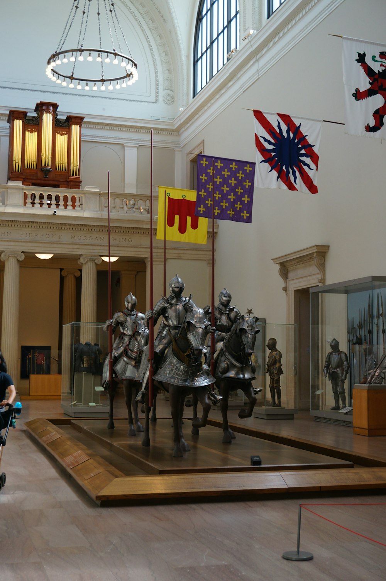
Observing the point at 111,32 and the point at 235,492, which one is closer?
the point at 235,492

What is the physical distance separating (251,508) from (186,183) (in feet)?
60.1

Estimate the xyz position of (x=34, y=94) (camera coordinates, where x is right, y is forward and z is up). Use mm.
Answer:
(-5311, 22391, 6572)

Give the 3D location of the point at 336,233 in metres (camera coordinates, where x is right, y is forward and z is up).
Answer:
(2.86, 13.36, 1.13)

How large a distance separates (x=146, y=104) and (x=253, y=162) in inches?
469

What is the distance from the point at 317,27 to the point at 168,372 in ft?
32.5

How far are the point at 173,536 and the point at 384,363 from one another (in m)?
6.63

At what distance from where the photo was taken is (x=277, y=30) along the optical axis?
16.0 metres

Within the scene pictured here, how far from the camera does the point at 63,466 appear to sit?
768 cm

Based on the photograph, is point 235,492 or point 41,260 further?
point 41,260

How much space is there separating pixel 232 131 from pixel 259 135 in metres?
8.55

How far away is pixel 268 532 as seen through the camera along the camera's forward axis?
16.0ft

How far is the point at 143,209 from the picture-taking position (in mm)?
19922

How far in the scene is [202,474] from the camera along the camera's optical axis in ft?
20.2

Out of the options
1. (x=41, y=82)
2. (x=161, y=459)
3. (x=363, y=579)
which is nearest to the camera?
(x=363, y=579)

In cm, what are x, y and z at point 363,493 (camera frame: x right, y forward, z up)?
(160, 629, -191)

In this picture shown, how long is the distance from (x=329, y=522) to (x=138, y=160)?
19.4 meters

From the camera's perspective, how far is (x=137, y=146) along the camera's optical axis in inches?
919

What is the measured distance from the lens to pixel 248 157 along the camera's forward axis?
57.4 feet

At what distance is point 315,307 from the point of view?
500 inches

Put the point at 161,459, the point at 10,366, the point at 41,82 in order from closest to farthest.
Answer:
the point at 161,459 < the point at 10,366 < the point at 41,82

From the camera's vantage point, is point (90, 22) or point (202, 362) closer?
point (202, 362)

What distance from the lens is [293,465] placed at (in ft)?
22.3
